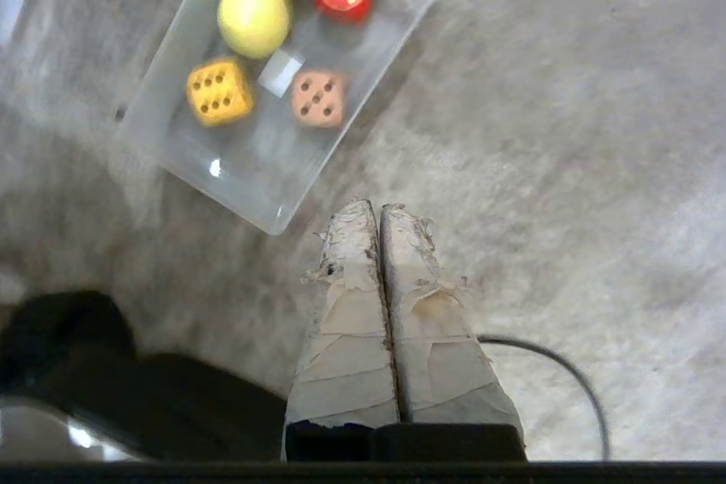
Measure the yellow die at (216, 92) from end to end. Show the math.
True size ≈ 6.0 cm
Opposite edges: (189, 102), (248, 82)
Size in pixels = √((248 - 189)² + (102 - 82)²) = 62 px
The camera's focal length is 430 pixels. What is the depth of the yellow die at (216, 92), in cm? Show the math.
Distance = focal length · true size / size in pixels = 430 · 6.0 / 62 = 41.6 cm
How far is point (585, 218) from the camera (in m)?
0.474
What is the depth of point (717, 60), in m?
0.430
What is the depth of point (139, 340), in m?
0.540
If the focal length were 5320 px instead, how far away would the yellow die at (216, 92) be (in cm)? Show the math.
Distance = focal length · true size / size in pixels = 5320 · 6.0 / 62 = 514.8 cm
